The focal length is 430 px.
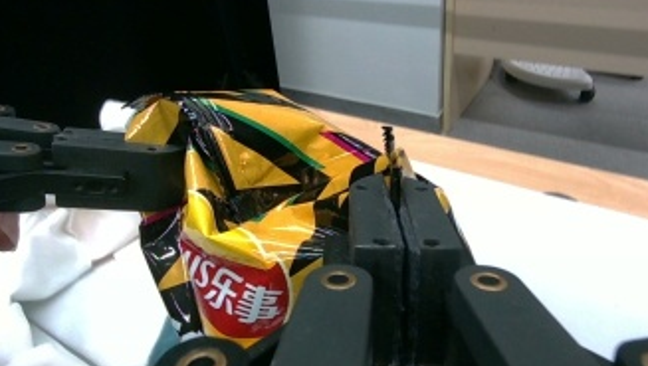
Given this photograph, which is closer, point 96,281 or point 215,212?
point 215,212

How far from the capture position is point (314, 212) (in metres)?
0.132

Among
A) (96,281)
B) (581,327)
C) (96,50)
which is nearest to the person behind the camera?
(581,327)

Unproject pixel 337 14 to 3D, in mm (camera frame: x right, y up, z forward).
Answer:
(54, 628, 1605)

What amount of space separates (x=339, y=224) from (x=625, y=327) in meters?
0.284

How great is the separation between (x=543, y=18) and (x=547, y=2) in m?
0.046

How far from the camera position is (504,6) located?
4.264ft

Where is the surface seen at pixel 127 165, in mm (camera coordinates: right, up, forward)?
(-65, 6, 147)

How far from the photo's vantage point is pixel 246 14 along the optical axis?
1.521 meters

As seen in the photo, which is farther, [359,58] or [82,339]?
[359,58]

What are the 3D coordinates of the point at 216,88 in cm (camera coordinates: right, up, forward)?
(-41.3, 37.0, 170.4)

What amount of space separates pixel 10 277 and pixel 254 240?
349 mm

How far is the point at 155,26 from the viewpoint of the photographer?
1.464m

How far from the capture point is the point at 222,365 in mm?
55

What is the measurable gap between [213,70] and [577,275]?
5.099ft

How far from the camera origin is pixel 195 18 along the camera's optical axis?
1543 millimetres

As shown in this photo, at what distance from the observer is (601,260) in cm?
34.4

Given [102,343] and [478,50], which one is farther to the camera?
[478,50]

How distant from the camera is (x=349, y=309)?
6.2 centimetres

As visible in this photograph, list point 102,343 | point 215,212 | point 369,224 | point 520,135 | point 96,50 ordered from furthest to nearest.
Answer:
point 520,135 → point 96,50 → point 102,343 → point 215,212 → point 369,224

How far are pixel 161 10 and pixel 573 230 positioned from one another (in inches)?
57.38

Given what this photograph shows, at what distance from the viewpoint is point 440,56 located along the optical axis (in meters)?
1.480

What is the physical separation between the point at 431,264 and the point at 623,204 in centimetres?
44.0
